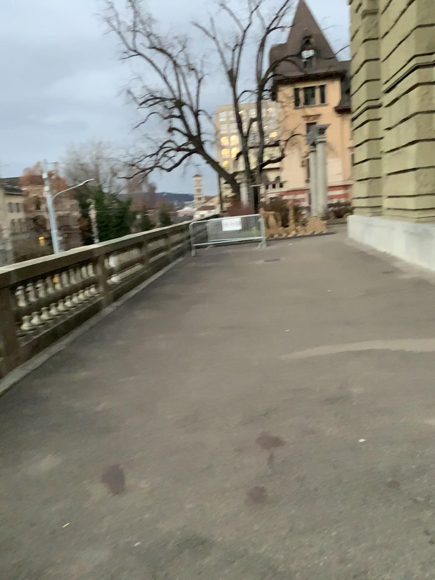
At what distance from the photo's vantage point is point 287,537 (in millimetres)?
2135

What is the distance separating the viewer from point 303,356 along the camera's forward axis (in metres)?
4.54

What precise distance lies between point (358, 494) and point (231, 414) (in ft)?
4.12

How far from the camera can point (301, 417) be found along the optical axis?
329cm

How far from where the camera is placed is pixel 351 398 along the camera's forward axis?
3479 mm

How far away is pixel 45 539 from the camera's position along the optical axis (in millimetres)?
2373

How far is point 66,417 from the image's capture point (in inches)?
151

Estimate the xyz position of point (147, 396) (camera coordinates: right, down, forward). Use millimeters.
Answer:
(-585, 953, 4047)

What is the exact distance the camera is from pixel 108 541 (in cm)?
228

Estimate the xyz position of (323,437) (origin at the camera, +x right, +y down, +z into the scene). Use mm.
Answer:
(667, 953, 2973)

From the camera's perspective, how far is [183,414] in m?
3.58

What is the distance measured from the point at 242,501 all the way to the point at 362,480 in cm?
63

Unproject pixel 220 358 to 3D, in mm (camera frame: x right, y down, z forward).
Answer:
(33, 741, 4777)

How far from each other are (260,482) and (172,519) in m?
0.51

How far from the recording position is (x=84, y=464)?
119 inches

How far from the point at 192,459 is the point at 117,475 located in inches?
17.7
